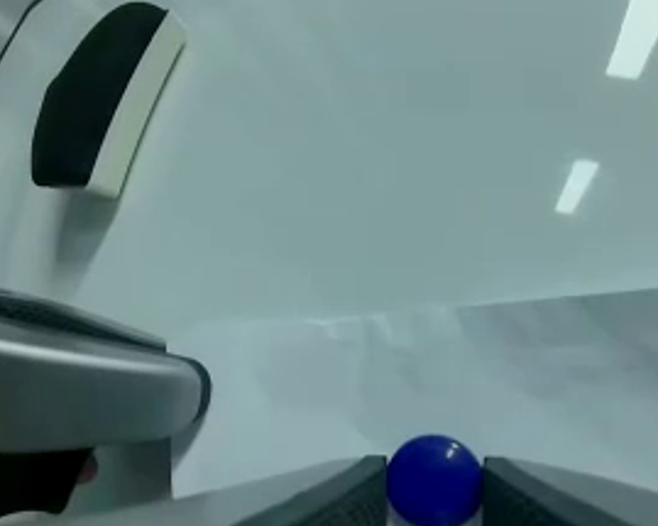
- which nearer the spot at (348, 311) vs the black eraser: the spot at (348, 311)
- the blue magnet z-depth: 4 inches
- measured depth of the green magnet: green magnet not found
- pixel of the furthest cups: no furthest cups in view
